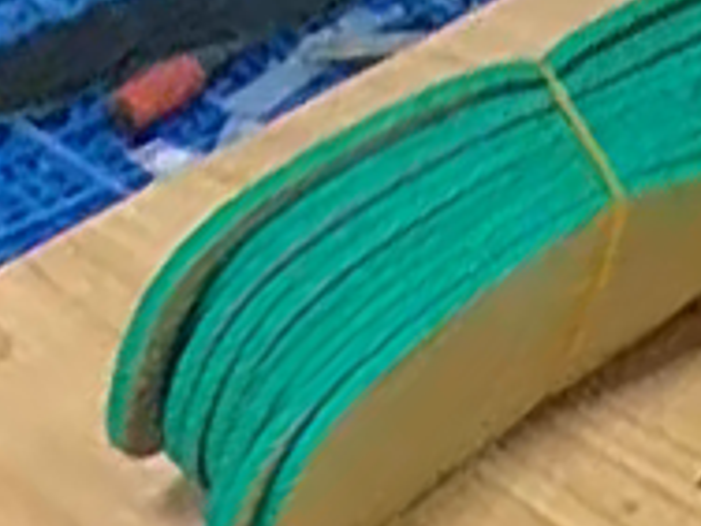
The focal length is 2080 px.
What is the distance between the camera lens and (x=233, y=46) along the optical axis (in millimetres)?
1098

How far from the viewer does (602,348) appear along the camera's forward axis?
17.64 inches

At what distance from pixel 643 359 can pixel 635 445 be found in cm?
2.5

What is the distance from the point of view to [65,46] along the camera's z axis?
114.0cm

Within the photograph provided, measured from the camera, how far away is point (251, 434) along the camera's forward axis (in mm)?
383

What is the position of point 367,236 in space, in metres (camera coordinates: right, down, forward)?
(0.003, -0.005, 0.402)

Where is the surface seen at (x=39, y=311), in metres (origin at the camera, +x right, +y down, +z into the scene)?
(-0.075, 0.012, 0.496)

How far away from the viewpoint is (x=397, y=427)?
411 millimetres

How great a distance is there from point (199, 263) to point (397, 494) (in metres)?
0.070

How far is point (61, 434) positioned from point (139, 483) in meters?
0.021

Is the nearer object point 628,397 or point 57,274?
point 628,397

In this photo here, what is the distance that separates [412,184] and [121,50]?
0.744 meters

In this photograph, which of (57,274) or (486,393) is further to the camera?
(57,274)

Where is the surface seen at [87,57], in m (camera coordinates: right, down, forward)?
(-0.145, -0.113, 1.139)

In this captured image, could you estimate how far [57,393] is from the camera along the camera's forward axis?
0.462 meters

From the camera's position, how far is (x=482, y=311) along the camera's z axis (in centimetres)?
40.4

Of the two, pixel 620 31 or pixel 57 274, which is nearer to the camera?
pixel 620 31

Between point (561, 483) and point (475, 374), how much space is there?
3.6cm

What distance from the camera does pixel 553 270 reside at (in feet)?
1.346

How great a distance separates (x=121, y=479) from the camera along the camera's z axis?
1.424ft
